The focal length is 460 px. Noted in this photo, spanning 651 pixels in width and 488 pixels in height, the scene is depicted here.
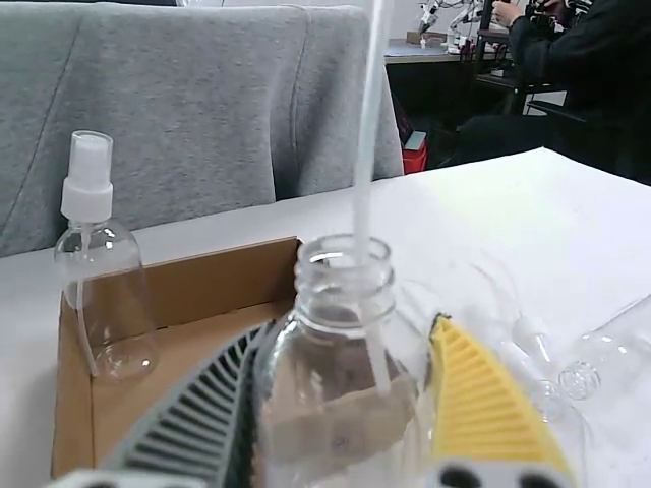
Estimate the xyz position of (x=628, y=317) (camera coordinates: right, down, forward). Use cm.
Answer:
(20.9, 5.0, 31.9)

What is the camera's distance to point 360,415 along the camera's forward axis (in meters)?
0.093

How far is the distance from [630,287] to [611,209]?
142 millimetres

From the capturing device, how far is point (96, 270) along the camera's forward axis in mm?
248

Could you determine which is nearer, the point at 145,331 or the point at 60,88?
the point at 145,331

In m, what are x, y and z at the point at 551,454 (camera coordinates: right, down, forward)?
(0.037, 0.035, 0.077)

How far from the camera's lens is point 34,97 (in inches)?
13.73

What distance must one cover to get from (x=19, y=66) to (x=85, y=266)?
193mm

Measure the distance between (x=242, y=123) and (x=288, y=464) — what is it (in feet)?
1.296

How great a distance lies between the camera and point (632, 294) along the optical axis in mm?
341

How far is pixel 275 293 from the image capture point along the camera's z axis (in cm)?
34.9

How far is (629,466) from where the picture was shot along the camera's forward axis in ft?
0.740

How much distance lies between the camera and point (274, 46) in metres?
0.431

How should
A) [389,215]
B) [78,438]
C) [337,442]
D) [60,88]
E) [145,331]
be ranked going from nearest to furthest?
[337,442] < [78,438] < [145,331] < [60,88] < [389,215]

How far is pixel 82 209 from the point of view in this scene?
237 millimetres

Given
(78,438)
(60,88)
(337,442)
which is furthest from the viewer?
(60,88)

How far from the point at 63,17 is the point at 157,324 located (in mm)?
233

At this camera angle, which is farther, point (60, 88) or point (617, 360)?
point (60, 88)

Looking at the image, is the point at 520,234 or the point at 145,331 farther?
the point at 520,234

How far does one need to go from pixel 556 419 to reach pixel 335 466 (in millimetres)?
210

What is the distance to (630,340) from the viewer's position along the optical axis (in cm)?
30.1

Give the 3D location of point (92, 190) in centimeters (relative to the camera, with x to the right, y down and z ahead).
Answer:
(-11.9, -2.8, 23.4)

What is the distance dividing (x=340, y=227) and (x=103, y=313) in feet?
0.791
